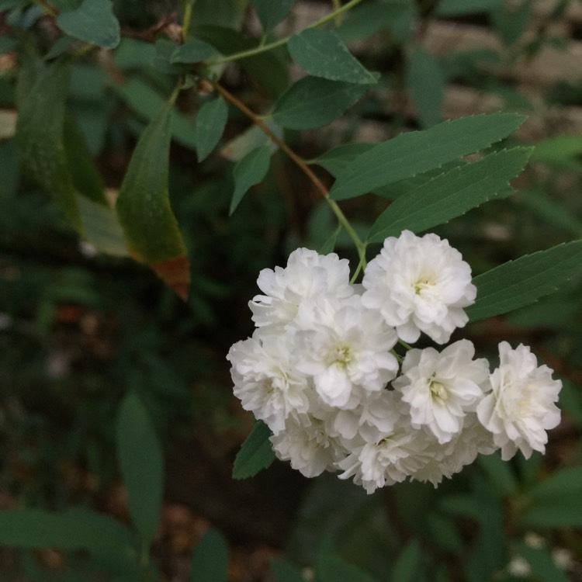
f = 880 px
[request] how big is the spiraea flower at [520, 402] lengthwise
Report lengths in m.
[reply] 0.015m.
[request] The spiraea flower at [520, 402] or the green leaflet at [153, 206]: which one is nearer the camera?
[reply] The spiraea flower.
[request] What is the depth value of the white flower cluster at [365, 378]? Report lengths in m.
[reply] 0.112m.
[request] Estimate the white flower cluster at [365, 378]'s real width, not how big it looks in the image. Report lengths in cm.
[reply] 4.2cm.
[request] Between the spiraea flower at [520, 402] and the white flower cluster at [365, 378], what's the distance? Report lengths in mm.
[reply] 23mm.
